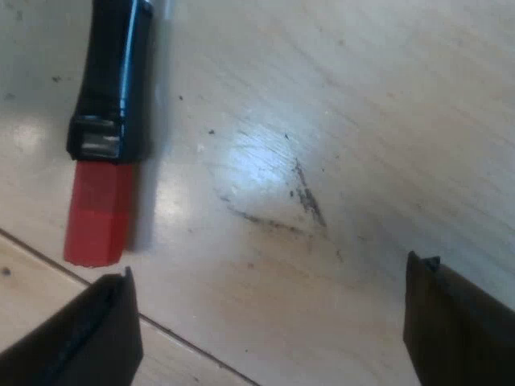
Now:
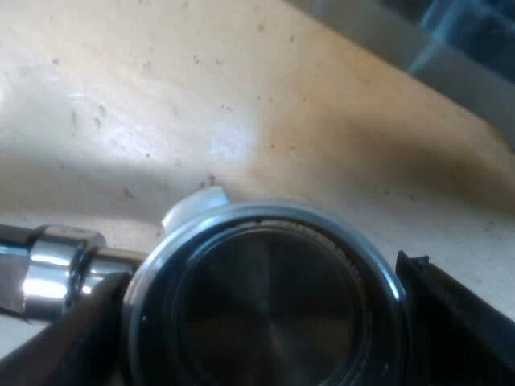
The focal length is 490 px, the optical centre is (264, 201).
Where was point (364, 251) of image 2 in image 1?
out of view
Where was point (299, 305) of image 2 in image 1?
out of view
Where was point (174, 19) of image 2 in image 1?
out of view
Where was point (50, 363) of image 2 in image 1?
on the gripper
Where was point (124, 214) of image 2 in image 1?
out of view
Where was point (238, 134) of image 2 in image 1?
out of view
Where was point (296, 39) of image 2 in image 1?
out of view
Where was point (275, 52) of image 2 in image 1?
out of view
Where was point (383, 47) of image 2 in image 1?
out of view
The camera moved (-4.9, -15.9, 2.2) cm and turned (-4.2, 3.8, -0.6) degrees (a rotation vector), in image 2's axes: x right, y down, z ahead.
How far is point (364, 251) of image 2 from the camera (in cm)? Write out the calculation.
Match in image 1: out of view, so can't triangulate
Depth by eye ~ 10.0 cm
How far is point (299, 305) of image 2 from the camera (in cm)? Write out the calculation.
Match in image 1: out of view, so can't triangulate
Depth by eye ~ 10.5 cm
